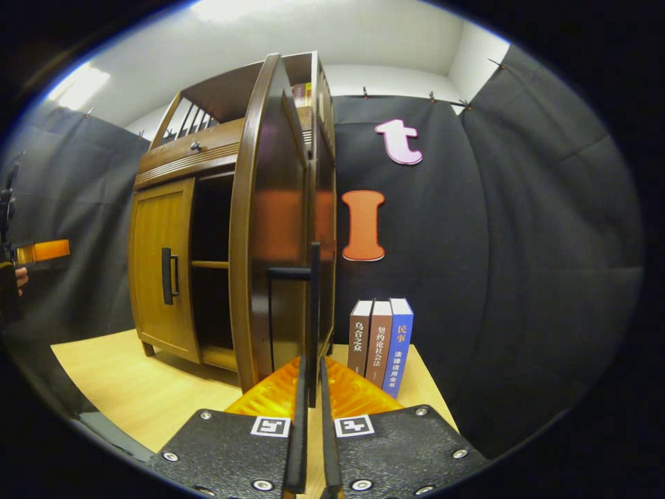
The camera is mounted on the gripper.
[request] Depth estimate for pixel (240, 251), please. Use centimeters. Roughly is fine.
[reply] Estimated at 11 centimeters.
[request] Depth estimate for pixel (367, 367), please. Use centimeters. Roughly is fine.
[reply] Estimated at 40 centimeters.
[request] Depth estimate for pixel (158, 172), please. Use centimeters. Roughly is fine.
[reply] Estimated at 45 centimeters.
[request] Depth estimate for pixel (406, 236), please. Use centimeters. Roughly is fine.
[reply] Estimated at 84 centimeters.
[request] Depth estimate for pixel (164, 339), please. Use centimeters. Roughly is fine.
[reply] Estimated at 45 centimeters.
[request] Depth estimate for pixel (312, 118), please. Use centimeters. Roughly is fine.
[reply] Estimated at 40 centimeters.
